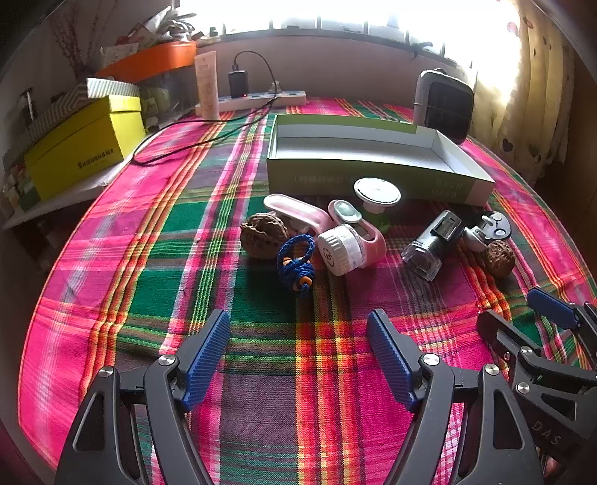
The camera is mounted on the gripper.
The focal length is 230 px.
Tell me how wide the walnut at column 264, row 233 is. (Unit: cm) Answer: 3.0 centimeters
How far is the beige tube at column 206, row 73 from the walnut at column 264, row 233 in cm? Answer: 37.6 centimeters
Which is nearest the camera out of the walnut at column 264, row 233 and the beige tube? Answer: the walnut
